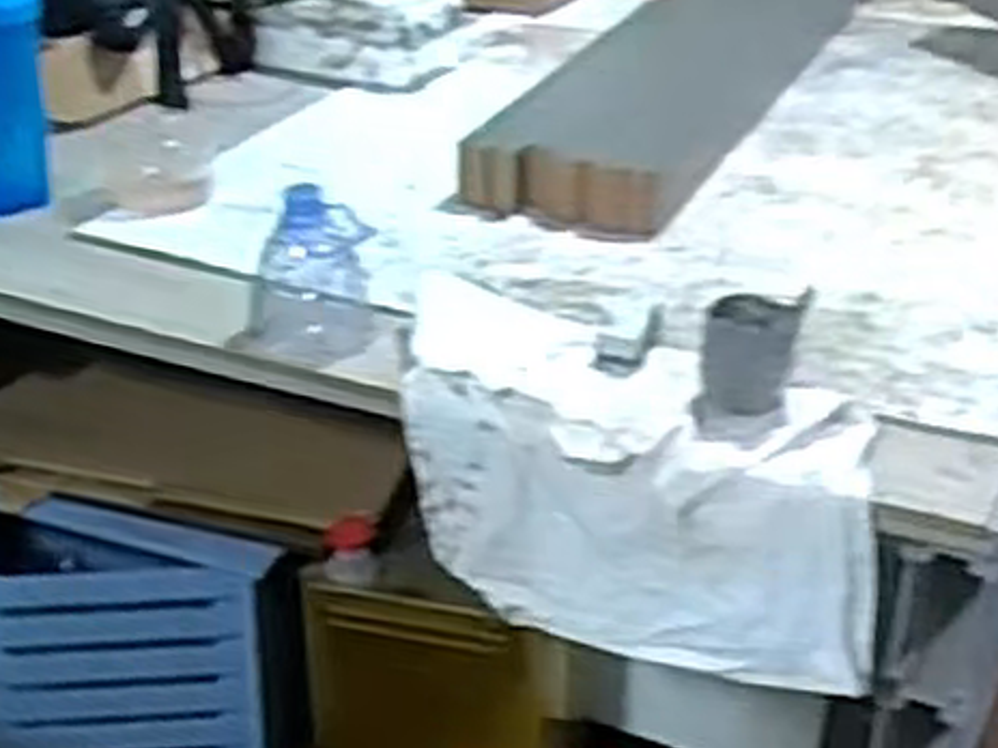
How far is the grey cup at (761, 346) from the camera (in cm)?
114.5
